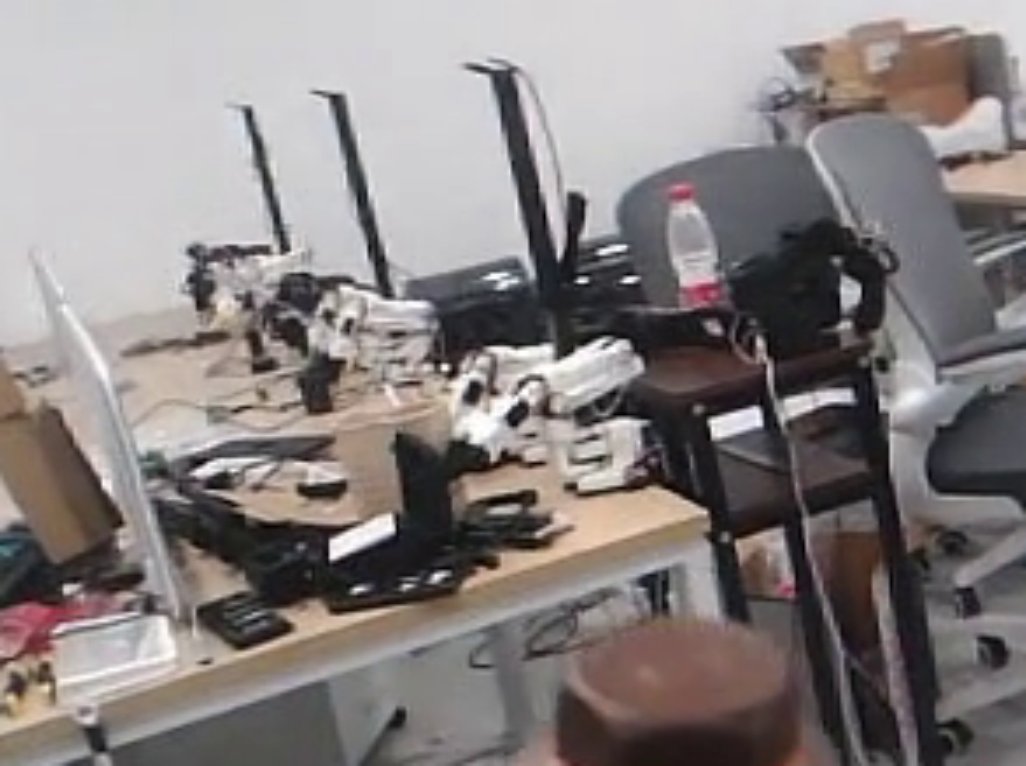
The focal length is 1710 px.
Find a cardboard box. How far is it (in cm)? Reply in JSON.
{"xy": [54, 487], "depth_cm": 222.3}
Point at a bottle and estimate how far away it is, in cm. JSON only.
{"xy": [691, 250], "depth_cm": 244.9}
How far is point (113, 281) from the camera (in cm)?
422.5
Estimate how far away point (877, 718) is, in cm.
279.8
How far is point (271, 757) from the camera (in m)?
3.151
